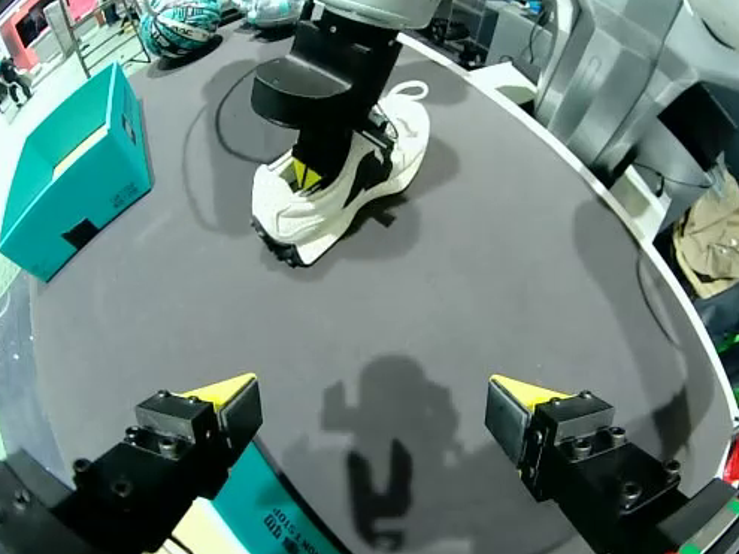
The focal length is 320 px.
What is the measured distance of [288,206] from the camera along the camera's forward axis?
0.957ft

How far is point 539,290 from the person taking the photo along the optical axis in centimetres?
35.6

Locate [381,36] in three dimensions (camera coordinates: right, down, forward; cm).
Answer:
(0.6, -16.9, 17.6)

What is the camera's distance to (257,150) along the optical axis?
0.439 metres

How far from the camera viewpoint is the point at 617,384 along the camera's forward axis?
0.304m

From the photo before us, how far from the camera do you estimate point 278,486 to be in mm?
259

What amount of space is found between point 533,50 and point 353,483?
1389 millimetres

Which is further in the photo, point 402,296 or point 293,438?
point 402,296

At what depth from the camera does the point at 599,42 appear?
398 mm

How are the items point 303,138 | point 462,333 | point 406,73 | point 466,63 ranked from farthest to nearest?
point 466,63, point 406,73, point 462,333, point 303,138

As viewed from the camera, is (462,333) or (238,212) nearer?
(462,333)

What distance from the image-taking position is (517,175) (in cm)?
42.8

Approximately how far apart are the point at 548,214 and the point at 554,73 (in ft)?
1.827

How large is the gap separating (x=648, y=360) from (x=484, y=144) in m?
0.428

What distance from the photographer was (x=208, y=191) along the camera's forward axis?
16.11 inches

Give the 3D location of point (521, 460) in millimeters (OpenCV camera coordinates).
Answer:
(44, 55, 73)

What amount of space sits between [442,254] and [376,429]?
0.215 m
